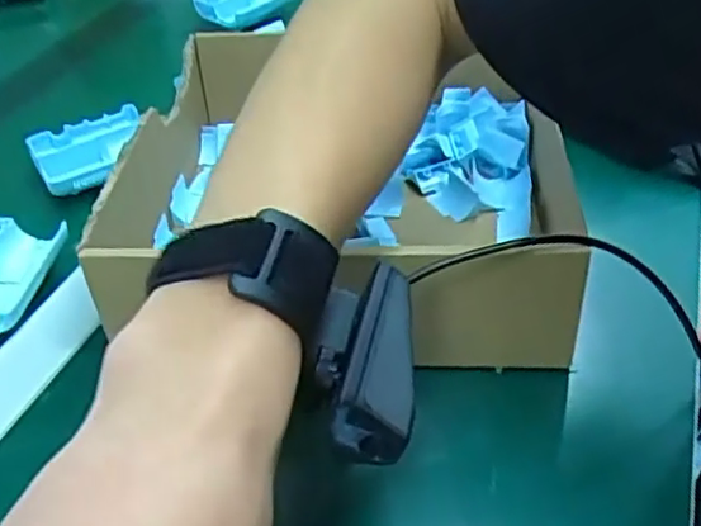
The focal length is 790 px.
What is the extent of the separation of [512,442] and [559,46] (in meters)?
0.177

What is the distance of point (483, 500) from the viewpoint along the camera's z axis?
13.23 inches

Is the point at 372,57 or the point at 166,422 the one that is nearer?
the point at 166,422

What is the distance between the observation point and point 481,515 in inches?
13.00

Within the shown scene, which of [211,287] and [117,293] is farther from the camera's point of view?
[117,293]

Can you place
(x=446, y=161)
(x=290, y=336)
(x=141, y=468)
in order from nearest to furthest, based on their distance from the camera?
(x=141, y=468) < (x=290, y=336) < (x=446, y=161)

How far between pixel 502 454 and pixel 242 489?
177 millimetres

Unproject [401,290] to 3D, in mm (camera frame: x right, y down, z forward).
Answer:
(19, 10, 294)

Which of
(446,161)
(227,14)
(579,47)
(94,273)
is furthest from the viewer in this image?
(227,14)

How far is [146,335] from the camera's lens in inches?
9.27

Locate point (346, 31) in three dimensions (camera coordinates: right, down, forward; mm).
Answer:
(-2, -90, 306)

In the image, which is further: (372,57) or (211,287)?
(372,57)

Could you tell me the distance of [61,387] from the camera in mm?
389

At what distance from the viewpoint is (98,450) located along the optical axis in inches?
8.12

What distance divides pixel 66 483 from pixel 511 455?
0.214 meters

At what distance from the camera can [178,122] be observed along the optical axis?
478 millimetres

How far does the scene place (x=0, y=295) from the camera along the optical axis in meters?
0.433

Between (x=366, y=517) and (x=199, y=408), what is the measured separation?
14.0 centimetres

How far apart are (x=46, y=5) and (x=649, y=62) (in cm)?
71.3

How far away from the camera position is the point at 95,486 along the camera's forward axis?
0.199m

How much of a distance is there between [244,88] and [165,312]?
0.353m

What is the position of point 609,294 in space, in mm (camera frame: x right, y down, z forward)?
(113, 14, 349)

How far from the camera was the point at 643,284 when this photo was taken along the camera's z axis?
345mm
